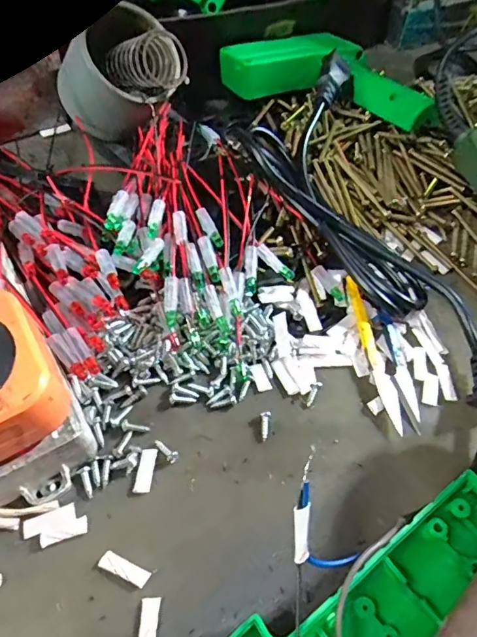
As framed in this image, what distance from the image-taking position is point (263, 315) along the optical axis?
26.7cm

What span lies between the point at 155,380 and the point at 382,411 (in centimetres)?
11.8

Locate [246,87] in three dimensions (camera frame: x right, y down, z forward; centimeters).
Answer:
(0.6, -17.1, 35.3)

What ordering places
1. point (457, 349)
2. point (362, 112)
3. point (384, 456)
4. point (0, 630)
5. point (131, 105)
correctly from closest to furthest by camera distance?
point (0, 630) < point (384, 456) < point (457, 349) < point (131, 105) < point (362, 112)

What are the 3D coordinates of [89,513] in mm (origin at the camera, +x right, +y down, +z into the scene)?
(-67, 87, 214)

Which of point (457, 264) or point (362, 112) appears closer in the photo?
point (457, 264)

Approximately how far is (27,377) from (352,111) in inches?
11.59

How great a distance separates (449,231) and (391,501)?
0.595ft

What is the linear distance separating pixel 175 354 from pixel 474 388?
0.155 metres

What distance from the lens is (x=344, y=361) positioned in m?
0.262

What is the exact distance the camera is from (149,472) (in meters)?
0.224

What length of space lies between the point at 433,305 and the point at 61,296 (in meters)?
0.214

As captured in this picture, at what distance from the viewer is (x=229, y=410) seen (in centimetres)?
24.5

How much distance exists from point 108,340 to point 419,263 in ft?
0.639

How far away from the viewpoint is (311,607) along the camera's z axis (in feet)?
0.649

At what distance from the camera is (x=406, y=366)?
0.852ft

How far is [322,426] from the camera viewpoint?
0.798 ft

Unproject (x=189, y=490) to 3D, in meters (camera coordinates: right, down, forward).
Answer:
(-0.023, 0.080, 0.222)

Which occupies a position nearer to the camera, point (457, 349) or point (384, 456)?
point (384, 456)

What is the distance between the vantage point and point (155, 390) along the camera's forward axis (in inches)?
9.76

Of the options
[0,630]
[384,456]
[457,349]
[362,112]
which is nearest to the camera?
[0,630]

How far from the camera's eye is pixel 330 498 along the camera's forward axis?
224 mm
